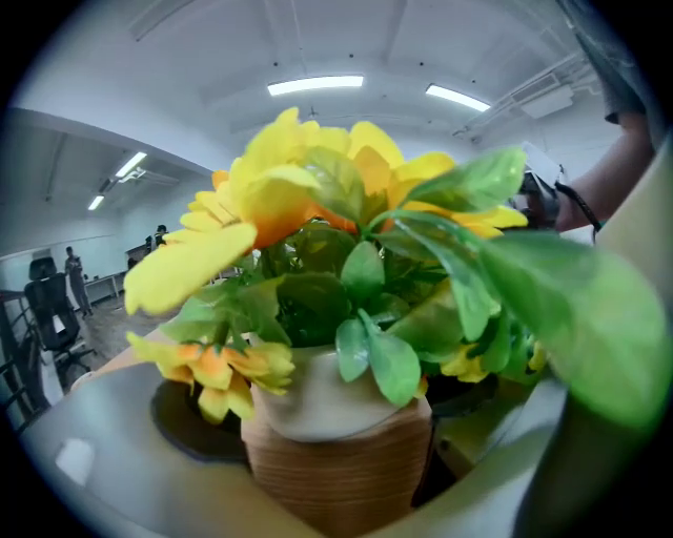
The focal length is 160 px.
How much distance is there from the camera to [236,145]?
96.11 inches

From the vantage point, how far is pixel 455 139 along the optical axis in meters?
2.560

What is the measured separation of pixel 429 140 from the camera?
2.618 m
